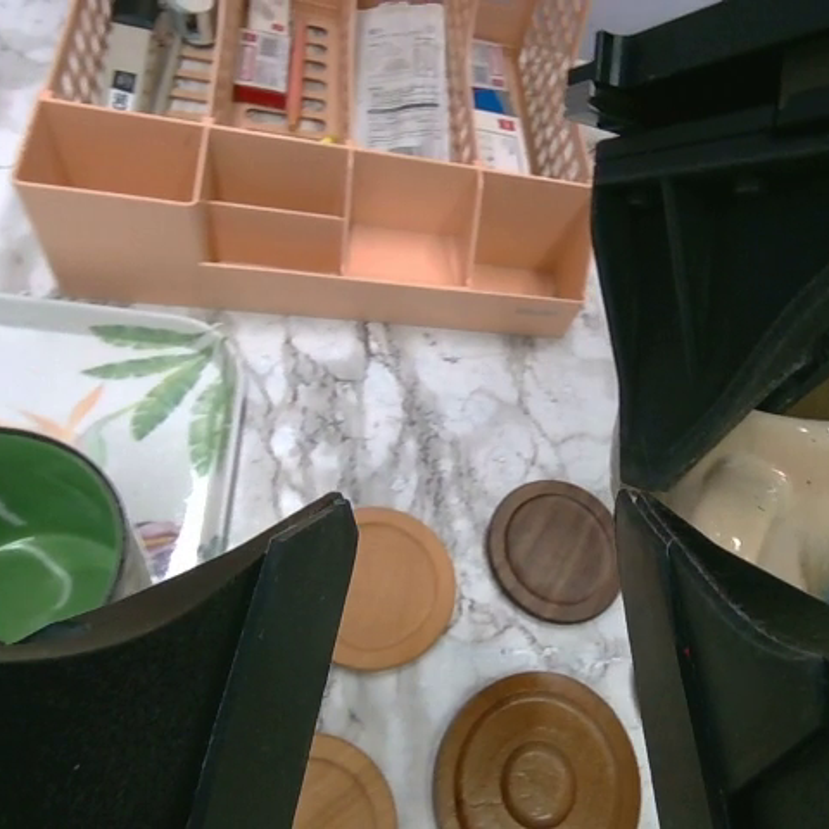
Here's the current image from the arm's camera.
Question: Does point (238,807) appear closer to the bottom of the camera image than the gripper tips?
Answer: Yes.

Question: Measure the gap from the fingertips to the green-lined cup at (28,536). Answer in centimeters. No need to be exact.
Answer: 28 cm.

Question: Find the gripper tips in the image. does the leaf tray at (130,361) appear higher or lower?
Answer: Higher.

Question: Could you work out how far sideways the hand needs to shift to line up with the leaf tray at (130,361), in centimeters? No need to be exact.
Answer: Left: 21 cm.

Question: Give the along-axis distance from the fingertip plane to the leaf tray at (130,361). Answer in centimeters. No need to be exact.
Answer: 20 cm.

